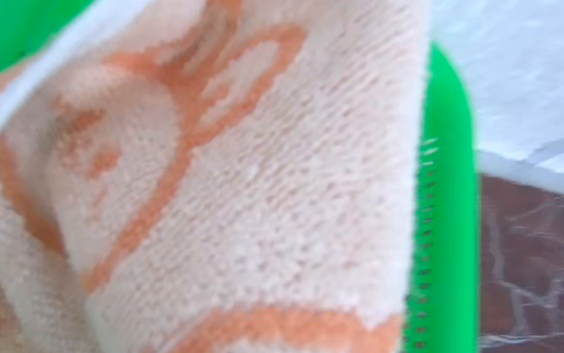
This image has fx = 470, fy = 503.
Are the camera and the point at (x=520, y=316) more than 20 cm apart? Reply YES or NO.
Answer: YES
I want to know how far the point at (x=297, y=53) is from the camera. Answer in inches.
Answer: Roughly 3.6 in.
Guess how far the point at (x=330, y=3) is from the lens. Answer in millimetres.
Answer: Somewhere near 95 mm.
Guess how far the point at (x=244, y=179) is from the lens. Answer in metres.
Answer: Its depth is about 0.080 m.
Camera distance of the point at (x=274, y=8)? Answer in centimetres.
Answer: Estimated at 10.2 cm.
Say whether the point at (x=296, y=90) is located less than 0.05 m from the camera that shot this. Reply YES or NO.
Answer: NO
